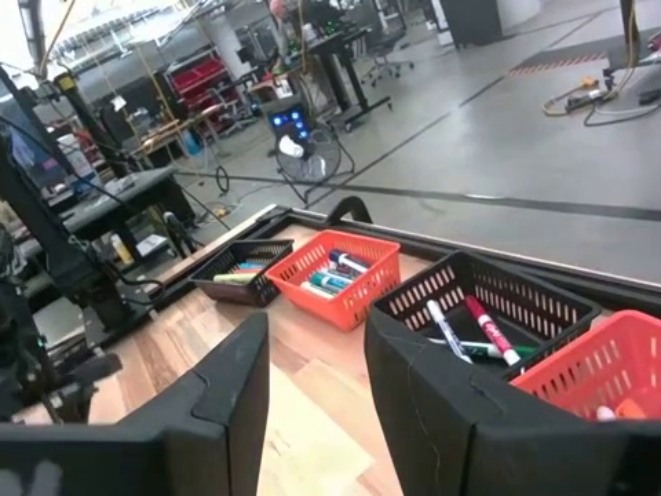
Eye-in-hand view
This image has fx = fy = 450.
Input: Tell me how much farther the gripper must advance to line up with the basket @ (641, 360). Measure in meters. Number only.
Output: 0.149
Input: how far to strafe and how far to raise or lower to aim at the pink marker @ (495, 335)
Measure in meters. Number only. Count right and down as positive.
Output: 0.174, 0.142
Input: From the wrist camera's point of view, how high or low is the basket @ (641, 360) relative to the gripper's aim (meters)? Number only. Positive means down.
Output: 0.113
Input: Range to the pink marker @ (495, 335) (meters)? Number only.
Output: 0.372
Input: Relative to my fingertips, how far to the side is the basket @ (641, 360) (meters)? Number only. Positive means right.
Output: 0.228
